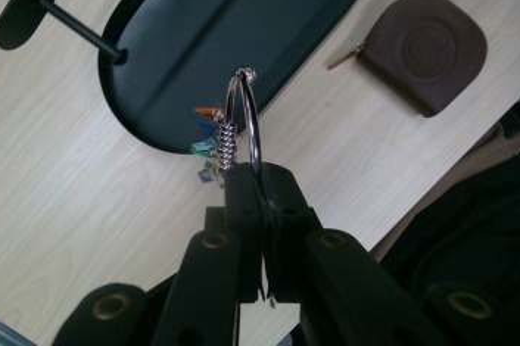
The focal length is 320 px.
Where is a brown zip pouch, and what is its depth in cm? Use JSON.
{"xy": [423, 47], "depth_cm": 29.6}
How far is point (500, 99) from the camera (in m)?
0.336
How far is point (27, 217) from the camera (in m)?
0.326
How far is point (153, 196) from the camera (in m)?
0.331
